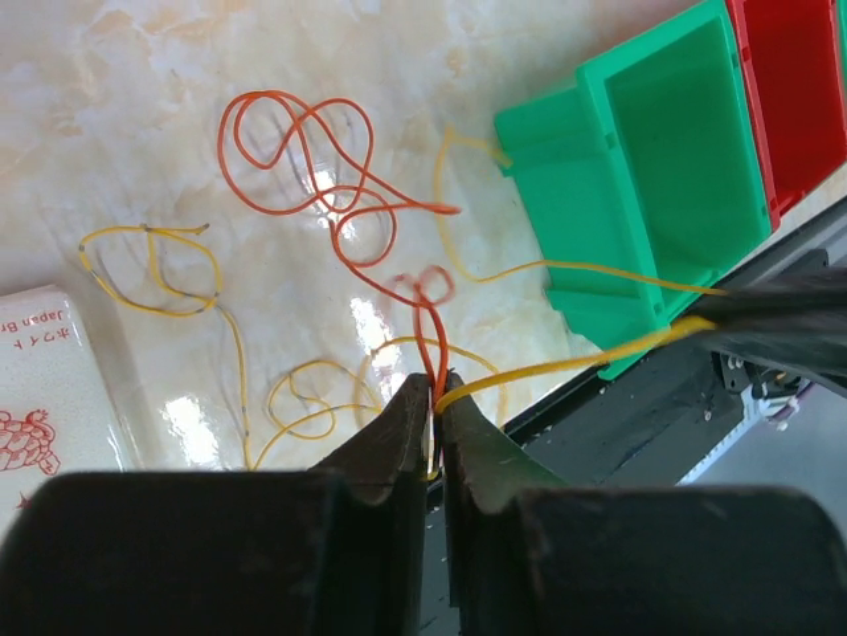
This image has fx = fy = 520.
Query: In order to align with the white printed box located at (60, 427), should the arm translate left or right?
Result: left
